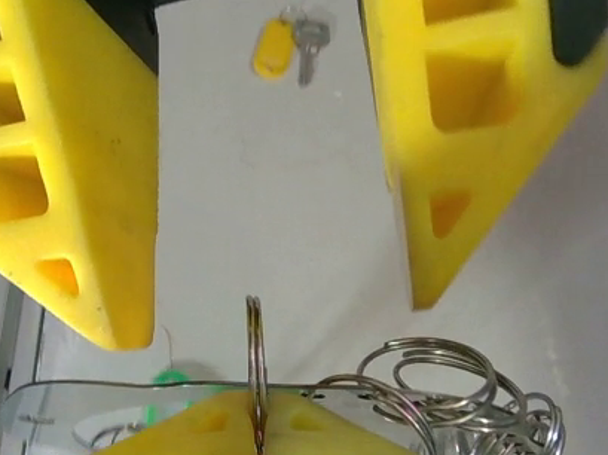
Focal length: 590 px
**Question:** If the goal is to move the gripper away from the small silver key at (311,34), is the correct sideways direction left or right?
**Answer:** left

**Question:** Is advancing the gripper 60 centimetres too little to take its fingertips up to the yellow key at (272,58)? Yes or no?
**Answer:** No.

